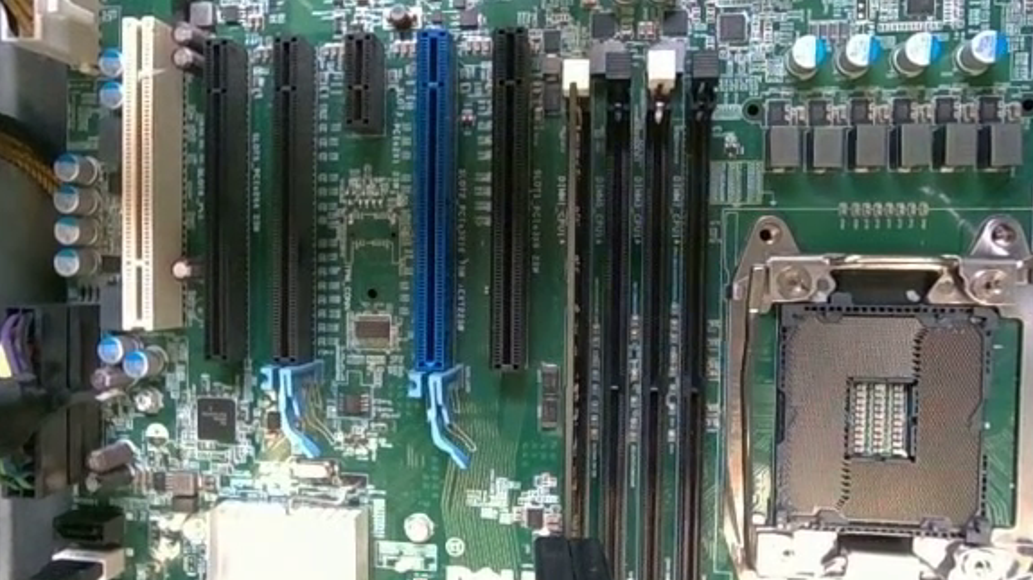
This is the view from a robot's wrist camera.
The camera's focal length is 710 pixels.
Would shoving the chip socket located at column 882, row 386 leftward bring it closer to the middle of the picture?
yes
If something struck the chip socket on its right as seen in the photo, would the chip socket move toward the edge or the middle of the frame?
the middle
